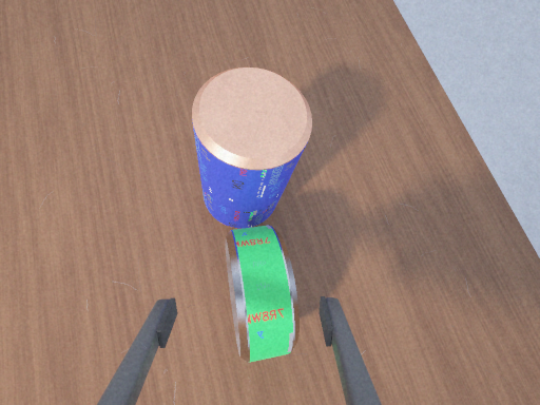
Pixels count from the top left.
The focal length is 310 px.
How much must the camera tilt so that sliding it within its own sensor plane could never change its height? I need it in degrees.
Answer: 22 degrees.
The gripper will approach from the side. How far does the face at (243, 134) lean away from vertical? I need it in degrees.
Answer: 90 degrees.
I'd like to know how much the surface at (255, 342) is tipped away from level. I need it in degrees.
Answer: 45 degrees.
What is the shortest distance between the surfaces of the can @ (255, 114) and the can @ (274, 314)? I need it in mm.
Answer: 11 mm.
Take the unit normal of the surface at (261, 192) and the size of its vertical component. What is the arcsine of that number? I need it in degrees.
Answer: 0 degrees.
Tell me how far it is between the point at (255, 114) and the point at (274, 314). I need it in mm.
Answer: 109 mm.
